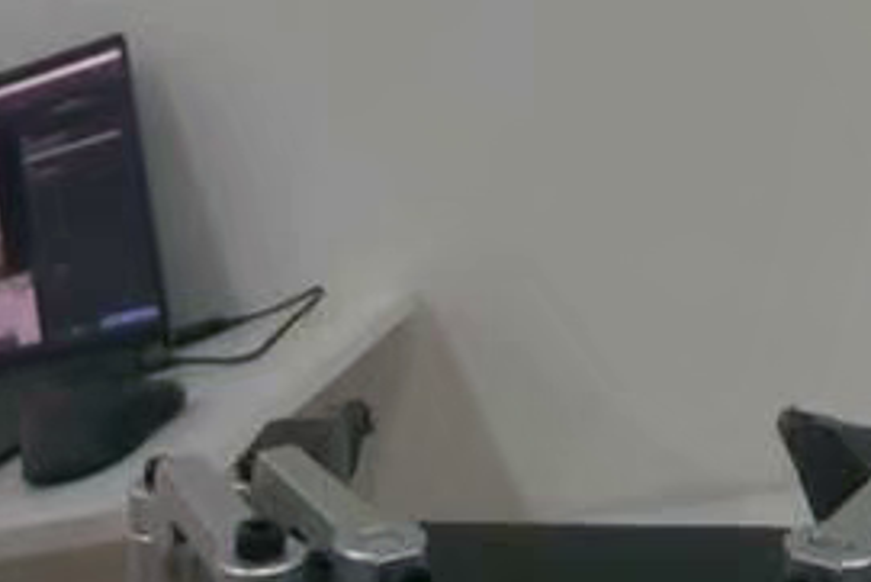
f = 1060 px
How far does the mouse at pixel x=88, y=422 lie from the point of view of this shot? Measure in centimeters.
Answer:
58.4 centimeters
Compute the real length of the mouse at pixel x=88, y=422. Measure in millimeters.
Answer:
91 millimeters
